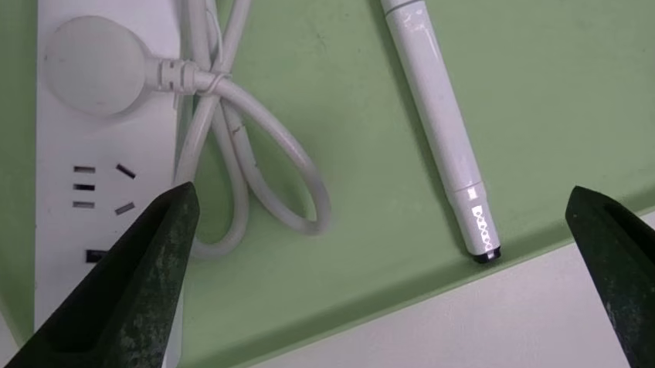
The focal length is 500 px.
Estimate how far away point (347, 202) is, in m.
0.224
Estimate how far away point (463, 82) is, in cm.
22.4
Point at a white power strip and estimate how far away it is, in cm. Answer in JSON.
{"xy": [97, 127], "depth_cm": 17.5}
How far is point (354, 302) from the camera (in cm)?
23.1
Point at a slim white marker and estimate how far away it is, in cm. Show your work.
Position in the image: (436, 111)
Endpoints: (415, 102), (453, 89)
Size in the image = sqrt((453 - 415)^2 + (102 - 89)^2) = 40 px
Physical size ≈ 1.7 cm
Distance = focal length * physical size / size in the image = 500 * 1.7 / 40 = 21.2 cm
